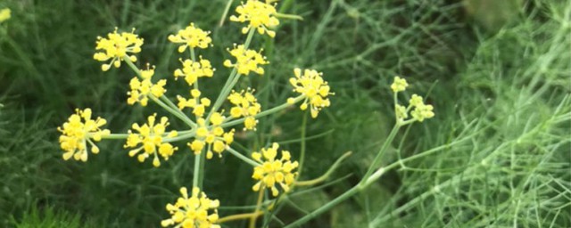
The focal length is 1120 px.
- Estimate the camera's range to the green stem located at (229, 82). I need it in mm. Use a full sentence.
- In camera coordinates, the green stem located at (229, 82) has a depth of 227 millimetres.
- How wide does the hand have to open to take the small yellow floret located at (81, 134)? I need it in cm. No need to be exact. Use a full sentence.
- To fit around the small yellow floret located at (81, 134), the fingers should spread 1 centimetre.
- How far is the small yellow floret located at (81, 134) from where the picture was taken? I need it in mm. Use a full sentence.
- The z-distance from the camera to the small yellow floret located at (81, 134) is 215 millimetres.
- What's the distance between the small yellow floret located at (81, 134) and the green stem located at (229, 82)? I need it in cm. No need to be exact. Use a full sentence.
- The straight-line distance between the small yellow floret located at (81, 134) and the green stem located at (229, 82) is 3 centimetres.
